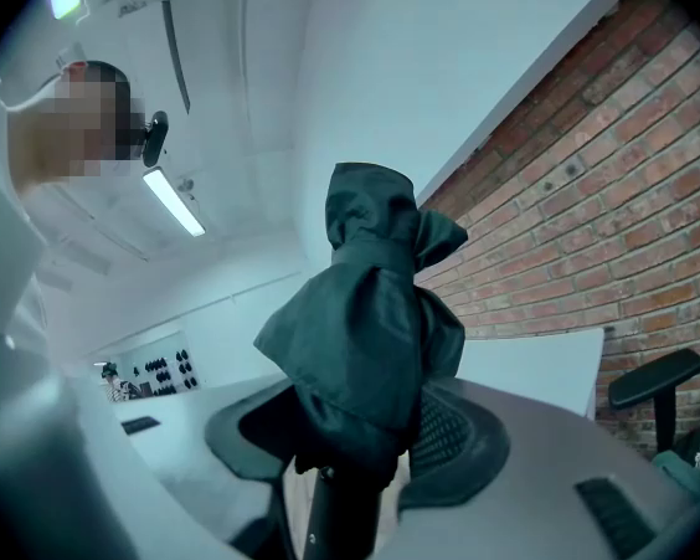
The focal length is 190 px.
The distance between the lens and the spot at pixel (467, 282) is 72.7 cm.
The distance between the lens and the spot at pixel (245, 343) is 259.0 cm.
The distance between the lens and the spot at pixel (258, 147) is 168.3 cm.
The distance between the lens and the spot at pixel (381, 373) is 8.0 cm.
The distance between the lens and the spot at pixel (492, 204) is 51.6 cm.
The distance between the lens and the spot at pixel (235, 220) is 262.5 cm.
